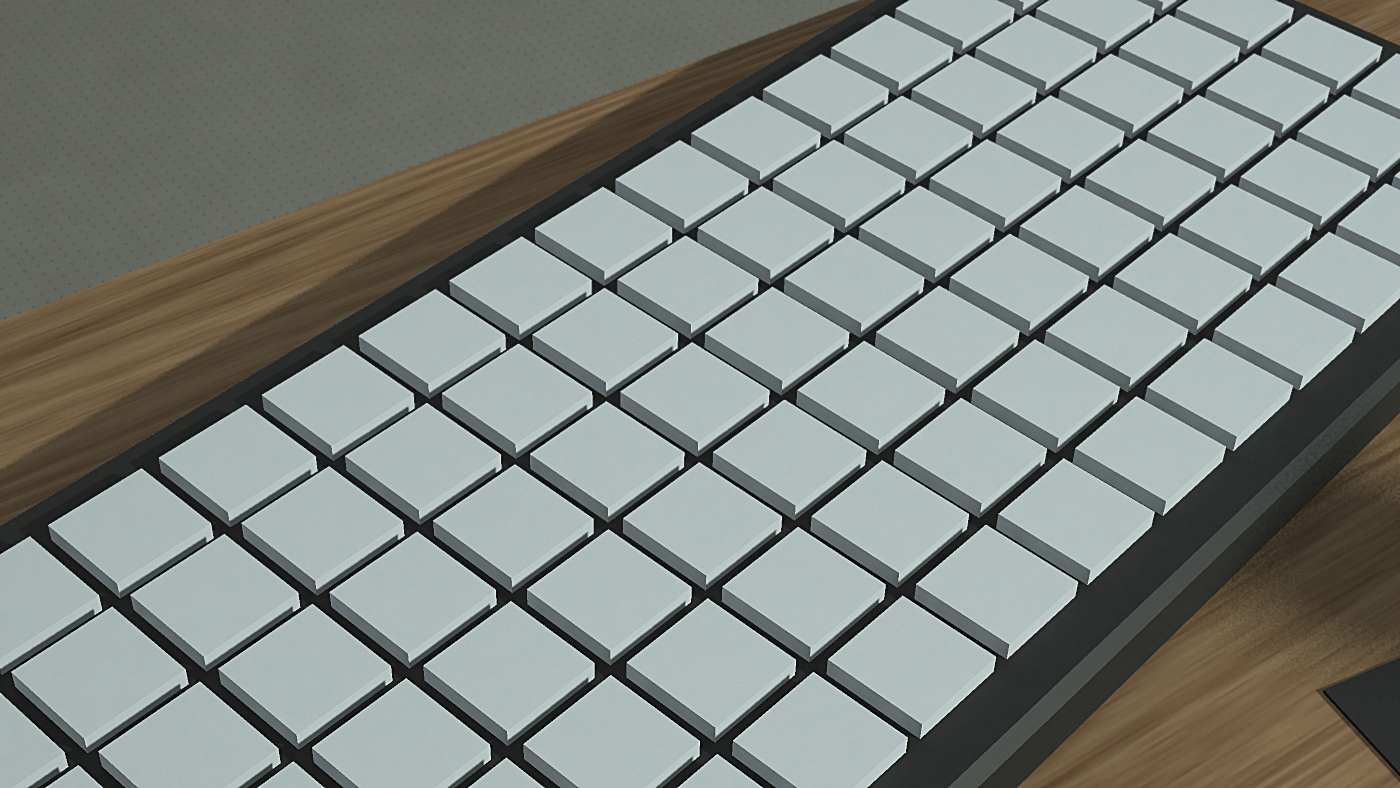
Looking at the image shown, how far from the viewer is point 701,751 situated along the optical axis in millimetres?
281

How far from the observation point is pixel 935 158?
14.77 inches

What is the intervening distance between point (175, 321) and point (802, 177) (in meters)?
0.108

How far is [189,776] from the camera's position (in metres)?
0.273

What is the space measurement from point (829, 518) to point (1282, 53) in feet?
0.500

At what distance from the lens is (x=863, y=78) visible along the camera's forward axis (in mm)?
393

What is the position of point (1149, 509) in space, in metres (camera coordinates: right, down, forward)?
(0.065, 0.017, 0.312)

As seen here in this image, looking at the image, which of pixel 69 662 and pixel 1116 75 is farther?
pixel 1116 75

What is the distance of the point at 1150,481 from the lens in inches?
12.47

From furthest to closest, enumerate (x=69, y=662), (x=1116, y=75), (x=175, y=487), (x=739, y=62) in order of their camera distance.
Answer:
(x=739, y=62), (x=1116, y=75), (x=175, y=487), (x=69, y=662)

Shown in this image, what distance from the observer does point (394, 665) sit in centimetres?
29.1

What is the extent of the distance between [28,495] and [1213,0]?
236mm

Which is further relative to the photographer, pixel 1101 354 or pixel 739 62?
pixel 739 62

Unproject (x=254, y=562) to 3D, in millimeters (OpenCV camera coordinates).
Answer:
(-62, 23, 300)

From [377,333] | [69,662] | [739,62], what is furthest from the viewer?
[739,62]

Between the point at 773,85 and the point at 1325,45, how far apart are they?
0.344 ft

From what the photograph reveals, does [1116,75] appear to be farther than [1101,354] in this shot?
Yes

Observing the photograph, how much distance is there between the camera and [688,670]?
0.943 feet

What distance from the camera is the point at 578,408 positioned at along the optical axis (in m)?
0.327

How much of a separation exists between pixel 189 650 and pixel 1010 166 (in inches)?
6.50

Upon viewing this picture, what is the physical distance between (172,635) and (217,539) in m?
0.017

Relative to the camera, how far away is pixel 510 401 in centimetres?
32.6

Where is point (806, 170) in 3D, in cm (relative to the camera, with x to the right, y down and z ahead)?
(1.8, -3.8, 37.1)
